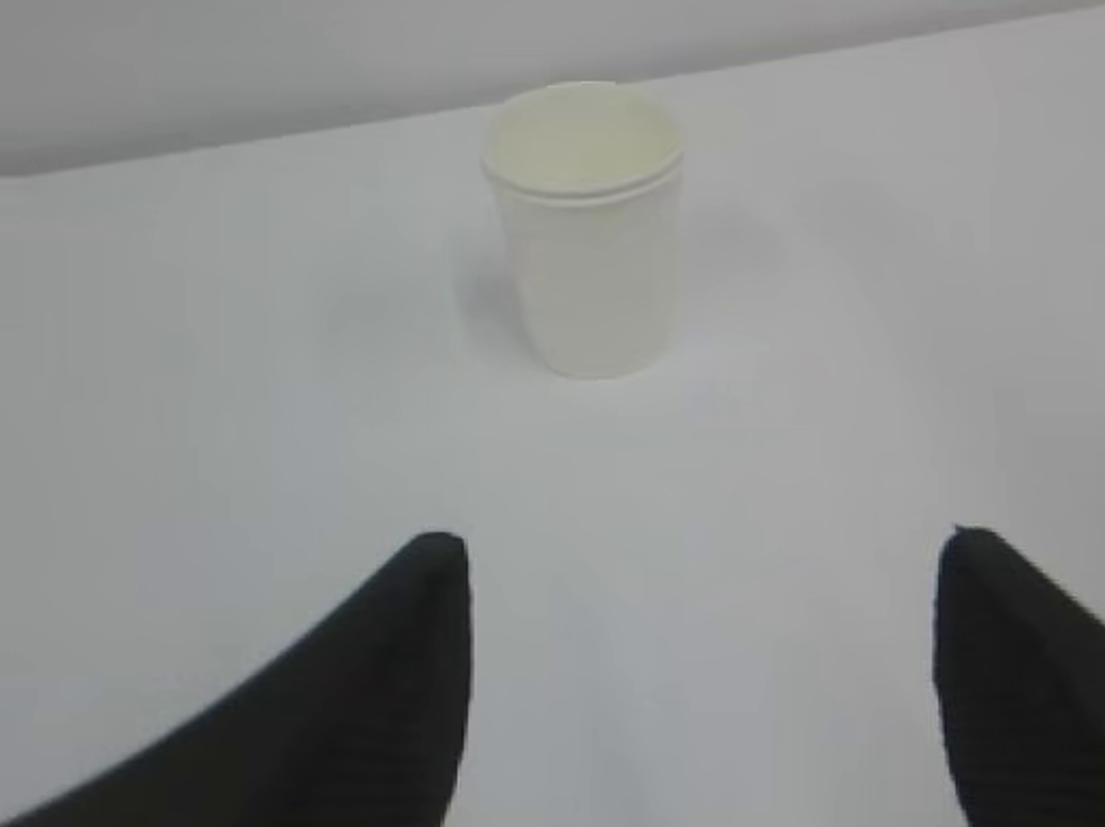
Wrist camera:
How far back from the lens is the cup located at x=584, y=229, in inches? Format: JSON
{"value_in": 12.8}
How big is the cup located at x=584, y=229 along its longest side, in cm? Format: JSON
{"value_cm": 10.4}
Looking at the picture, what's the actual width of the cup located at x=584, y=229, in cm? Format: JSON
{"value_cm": 5.6}
